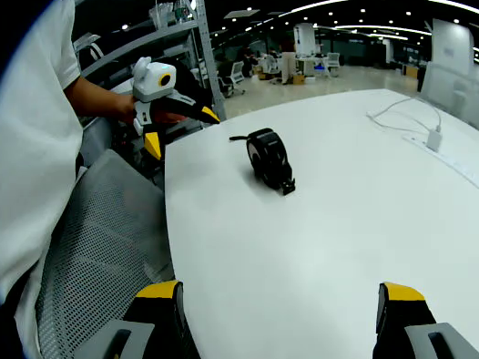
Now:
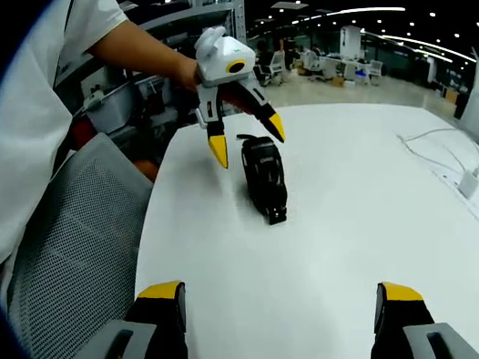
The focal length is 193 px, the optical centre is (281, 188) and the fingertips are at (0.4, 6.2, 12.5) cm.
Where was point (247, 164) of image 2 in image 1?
[256, 151]
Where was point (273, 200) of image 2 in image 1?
[281, 176]
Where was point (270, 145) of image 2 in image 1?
[271, 133]
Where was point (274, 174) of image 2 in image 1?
[281, 153]
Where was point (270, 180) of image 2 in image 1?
[279, 158]
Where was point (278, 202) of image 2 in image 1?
[285, 177]
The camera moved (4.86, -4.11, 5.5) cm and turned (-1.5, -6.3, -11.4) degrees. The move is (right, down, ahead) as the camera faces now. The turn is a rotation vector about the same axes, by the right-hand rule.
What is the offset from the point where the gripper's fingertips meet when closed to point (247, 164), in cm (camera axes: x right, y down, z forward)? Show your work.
Same point in image 1: (256, 151)
Lens distortion: small
With the camera's turn undone = (256, 151) rotated by (1.5, 6.3, 11.4) degrees = (285, 144)
Shift in x = 285 - 247 = 38 px
Pixels from centre = 285 - 281 = 4 px
Depth = (focal length · move right - pixels from centre · move ahead) / shift = (193 · 4.86 - 4 · 5.5) / 38 = (937.98 - 22) / 38 = 915.98 / 38 = 24.1 cm
Right of the camera = (x - centre x) · depth / focal length = (247 - 281) · 24.1 / 193 = -4.2 cm
Down from the camera = (y - centre y) · depth / focal length = (164 - 188) · 24.1 / 193 = -3.0 cm
Offset = (right, down, depth) - fingertips = (-4.2, -3.0, 24.1) - (0.4, 6.2, 12.5) = (-4.6, -9.2, 11.6) cm
Would the fingertips close on that exact spot? no
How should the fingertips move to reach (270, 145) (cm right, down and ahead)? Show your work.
Same point in image 1: (271, 133)
Lens distortion: small
With the camera's turn undone = (271, 133) rotated by (1.5, 6.3, 11.4) degrees = (304, 129)
Shift in x = 304 - 270 = 34 px
Pixels from centre = 304 - 281 = 23 px
Depth = (focal length · move right - pixels from centre · move ahead) / shift = (193 · 4.86 - 23 · 5.5) / 34 = (937.98 - 126.5) / 34 = 811.48 / 34 = 23.9 cm
Right of the camera ≈ -1.4 cm
Down from the camera ≈ -5.5 cm
Offset = (right, down, depth) - fingertips = (-1.4, -5.5, 23.9) - (0.4, 6.2, 12.5) = (-1.8, -11.7, 11.4) cm
Would the fingertips close on that exact spot? no
